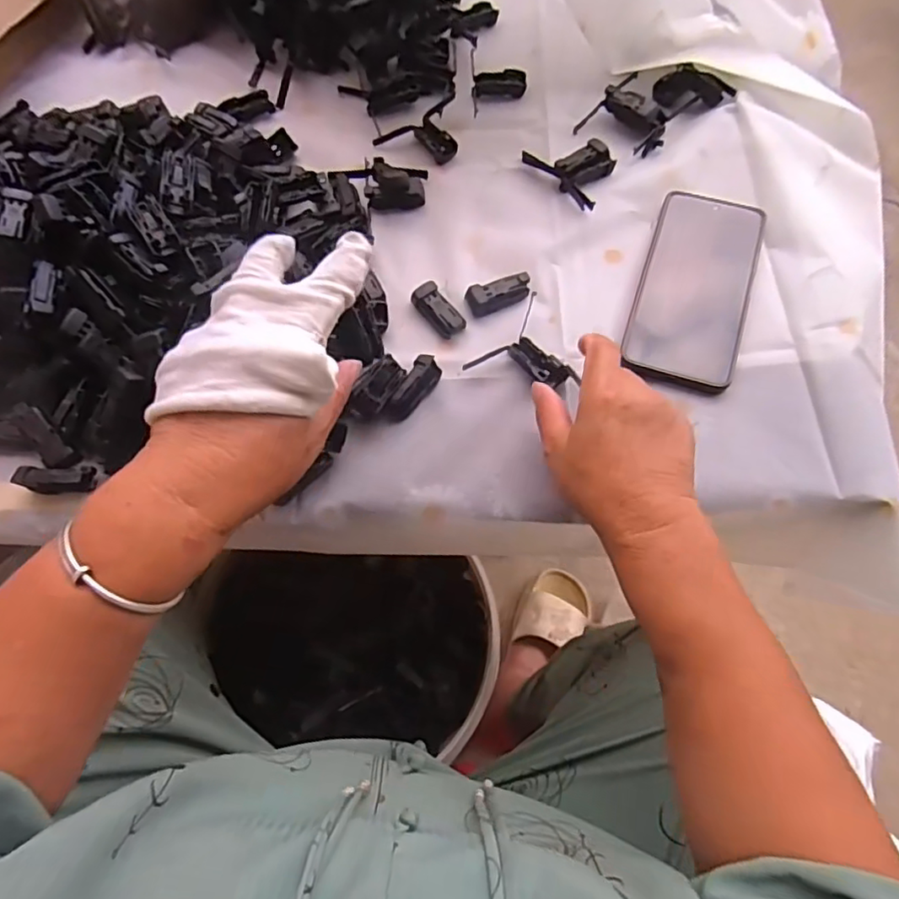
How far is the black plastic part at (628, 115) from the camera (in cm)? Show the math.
Opposite edges: (572, 131), (698, 99)
Actual size parallel to the image plane ≈ 11.2 cm
Size in the image = sqrt((698 - 572)^2 + (131 - 99)^2) = 130 px
Focal length ≈ 570 px
Distance from the camera = focal length * actual size / size in the image = 570 * 11.2 / 130 = 49.1 cm
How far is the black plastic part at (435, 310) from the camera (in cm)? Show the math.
Opposite edges: (418, 286), (457, 334)
Actual size parallel to the image plane ≈ 4.6 cm
Size in the image = sqrt((457 - 418)^2 + (334 - 286)^2) = 62 px
Distance from the camera = focal length * actual size / size in the image = 570 * 4.6 / 62 = 42.3 cm
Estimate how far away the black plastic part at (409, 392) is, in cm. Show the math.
Opposite edges: (433, 356), (391, 422)
Actual size parallel to the image plane ≈ 5.5 cm
Size in the image = sqrt((433 - 391)^2 + (422 - 356)^2) = 78 px
Distance from the camera = focal length * actual size / size in the image = 570 * 5.5 / 78 = 40.2 cm
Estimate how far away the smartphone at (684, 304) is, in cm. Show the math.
Opposite edges: (716, 199), (670, 383)
Actual size parallel to the image plane ≈ 14.2 cm
Size in the image = sqrt((716 - 670)^2 + (383 - 199)^2) = 190 px
Distance from the camera = focal length * actual size / size in the image = 570 * 14.2 / 190 = 42.6 cm
